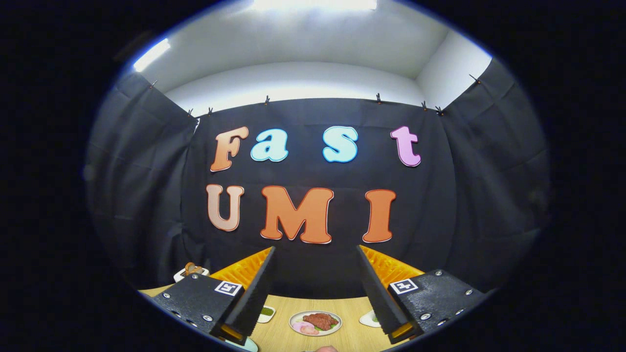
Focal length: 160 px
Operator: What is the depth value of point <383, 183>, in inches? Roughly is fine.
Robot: About 31 in from the camera.
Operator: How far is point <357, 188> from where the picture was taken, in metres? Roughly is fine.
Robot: Maybe 0.78 m.
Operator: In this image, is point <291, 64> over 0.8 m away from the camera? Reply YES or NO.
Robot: YES.
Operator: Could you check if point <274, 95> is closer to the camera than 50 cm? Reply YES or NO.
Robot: NO.
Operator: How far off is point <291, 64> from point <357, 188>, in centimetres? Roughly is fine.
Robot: Roughly 170 cm.
